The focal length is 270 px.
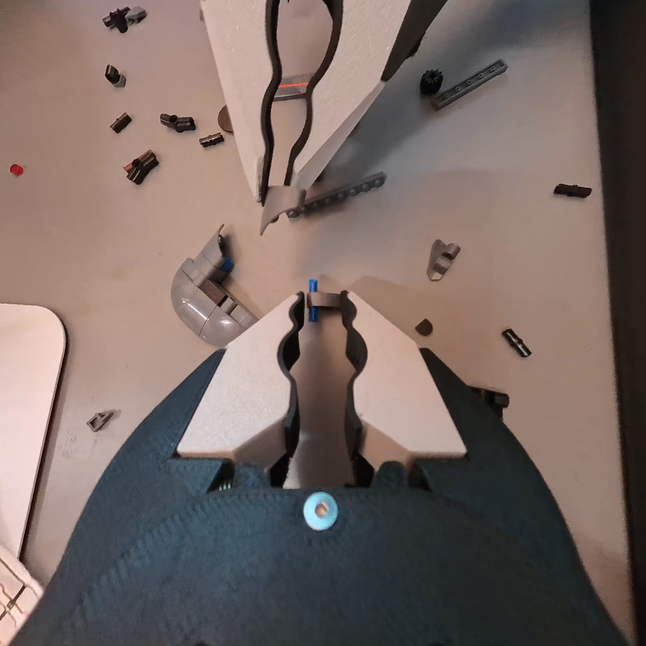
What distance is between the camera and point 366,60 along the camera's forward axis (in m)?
0.09

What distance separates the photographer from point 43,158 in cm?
21.2

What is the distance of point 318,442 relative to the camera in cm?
15.3

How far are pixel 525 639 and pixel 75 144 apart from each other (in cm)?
33.3

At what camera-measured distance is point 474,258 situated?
0.16 metres

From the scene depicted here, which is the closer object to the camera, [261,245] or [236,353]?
[236,353]

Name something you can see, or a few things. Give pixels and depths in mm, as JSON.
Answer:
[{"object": "black gear", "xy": [431, 80], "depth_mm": 168}, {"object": "long grey beam", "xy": [339, 195], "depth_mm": 167}, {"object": "grey curved assembly", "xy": [203, 307], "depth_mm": 160}, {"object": "red stud", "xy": [15, 170], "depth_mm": 210}, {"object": "blue pin", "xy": [313, 314], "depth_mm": 157}, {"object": "grey bracket", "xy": [442, 260], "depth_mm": 152}]

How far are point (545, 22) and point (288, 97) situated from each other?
16.9 cm

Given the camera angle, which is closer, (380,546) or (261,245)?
(380,546)

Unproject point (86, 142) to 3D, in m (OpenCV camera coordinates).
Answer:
(-0.182, -0.139, 0.209)

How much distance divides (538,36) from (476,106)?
0.06m

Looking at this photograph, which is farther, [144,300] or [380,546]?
[144,300]

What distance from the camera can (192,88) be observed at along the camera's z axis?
0.666ft

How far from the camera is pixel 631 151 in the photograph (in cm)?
14.1

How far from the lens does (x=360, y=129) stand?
0.587 feet

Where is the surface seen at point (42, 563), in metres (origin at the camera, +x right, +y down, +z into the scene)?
(-0.169, 0.144, 0.163)

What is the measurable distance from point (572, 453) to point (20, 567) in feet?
1.03

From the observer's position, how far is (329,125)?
0.10 m
